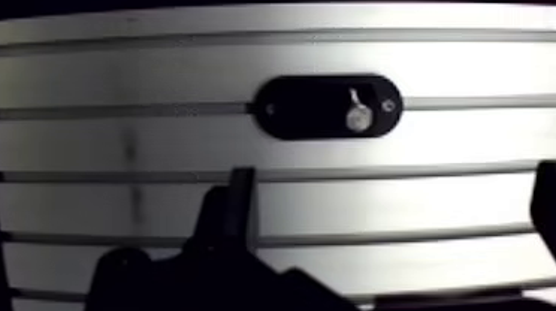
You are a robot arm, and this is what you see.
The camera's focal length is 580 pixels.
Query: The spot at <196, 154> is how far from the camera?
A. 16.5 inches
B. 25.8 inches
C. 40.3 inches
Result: A. 16.5 inches
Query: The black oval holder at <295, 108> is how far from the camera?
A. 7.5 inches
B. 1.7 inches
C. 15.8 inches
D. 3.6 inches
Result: C. 15.8 inches
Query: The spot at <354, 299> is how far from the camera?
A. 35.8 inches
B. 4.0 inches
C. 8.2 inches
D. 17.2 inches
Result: D. 17.2 inches
